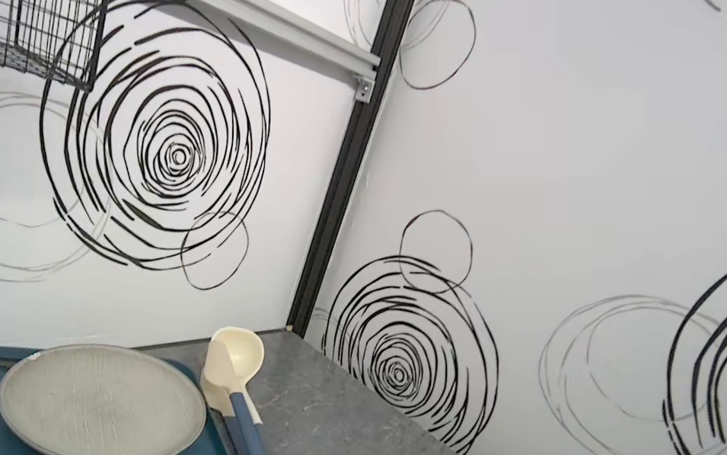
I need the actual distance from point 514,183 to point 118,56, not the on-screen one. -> 51.5cm
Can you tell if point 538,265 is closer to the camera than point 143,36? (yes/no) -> no
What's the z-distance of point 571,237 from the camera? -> 70.2cm
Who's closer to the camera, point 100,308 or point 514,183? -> point 100,308
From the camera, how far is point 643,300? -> 65.3cm
